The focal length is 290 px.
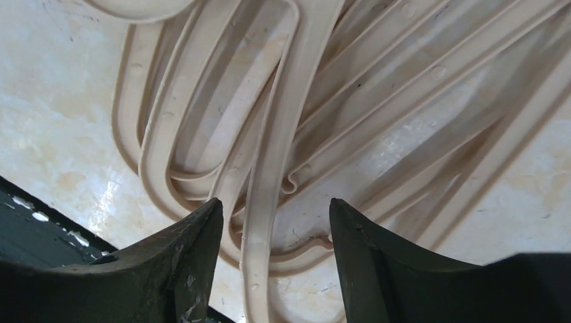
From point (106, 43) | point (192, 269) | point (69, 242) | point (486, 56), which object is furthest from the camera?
point (69, 242)

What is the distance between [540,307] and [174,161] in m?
0.175

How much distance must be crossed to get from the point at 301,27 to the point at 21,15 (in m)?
0.165

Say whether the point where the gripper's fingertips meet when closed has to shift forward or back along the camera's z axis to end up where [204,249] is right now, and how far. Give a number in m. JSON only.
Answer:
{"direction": "back", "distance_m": 0.039}

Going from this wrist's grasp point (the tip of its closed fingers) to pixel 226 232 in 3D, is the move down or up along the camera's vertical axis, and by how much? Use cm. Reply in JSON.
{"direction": "down", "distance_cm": 2.3}

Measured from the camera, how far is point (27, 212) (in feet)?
0.694

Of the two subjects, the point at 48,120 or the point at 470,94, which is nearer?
the point at 470,94

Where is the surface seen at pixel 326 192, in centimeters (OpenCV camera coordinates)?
(2.4, 1.7, 17.1)

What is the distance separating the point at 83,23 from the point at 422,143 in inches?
7.79

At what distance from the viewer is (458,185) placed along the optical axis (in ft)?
0.519

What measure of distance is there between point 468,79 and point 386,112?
41 mm

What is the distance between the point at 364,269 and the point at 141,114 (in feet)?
0.460

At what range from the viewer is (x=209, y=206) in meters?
0.128

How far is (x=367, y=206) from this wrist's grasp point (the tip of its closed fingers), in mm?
56

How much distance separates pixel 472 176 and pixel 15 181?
298 millimetres

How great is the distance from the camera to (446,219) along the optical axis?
16.6cm

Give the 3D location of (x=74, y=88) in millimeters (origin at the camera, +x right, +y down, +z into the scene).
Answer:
(-128, -45, 174)

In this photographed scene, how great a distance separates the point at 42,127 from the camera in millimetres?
187

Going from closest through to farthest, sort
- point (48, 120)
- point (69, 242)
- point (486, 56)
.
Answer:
1. point (486, 56)
2. point (48, 120)
3. point (69, 242)

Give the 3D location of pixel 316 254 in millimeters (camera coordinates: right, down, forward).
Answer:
(20, 58, 186)

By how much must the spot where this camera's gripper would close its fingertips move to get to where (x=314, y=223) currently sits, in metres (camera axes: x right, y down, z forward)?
(0.022, 0.017, 0.030)

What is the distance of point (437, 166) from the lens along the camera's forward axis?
6.17 inches

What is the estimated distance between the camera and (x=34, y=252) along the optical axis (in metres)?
0.224

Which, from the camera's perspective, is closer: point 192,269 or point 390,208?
point 192,269

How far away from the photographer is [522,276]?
3.5 centimetres

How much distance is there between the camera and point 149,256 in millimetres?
75
